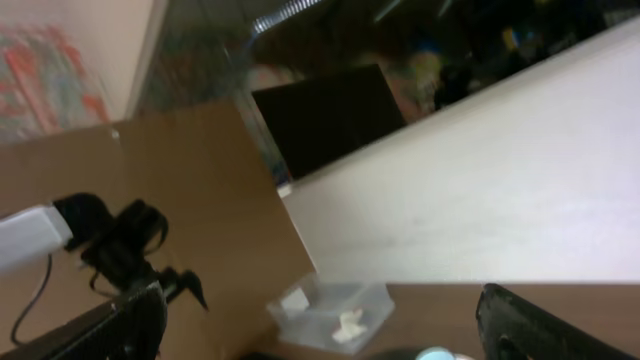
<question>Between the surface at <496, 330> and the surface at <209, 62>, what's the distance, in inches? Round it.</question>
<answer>I get 119 in.</answer>
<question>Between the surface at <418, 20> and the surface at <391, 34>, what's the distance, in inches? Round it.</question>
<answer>I get 12 in.</answer>
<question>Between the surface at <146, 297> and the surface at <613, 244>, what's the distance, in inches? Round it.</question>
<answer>I get 27 in.</answer>
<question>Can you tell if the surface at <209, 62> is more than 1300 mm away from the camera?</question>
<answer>yes</answer>
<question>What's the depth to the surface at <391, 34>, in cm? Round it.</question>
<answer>I'd say 327 cm.</answer>
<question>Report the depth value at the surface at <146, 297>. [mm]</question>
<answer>85 mm, roughly.</answer>
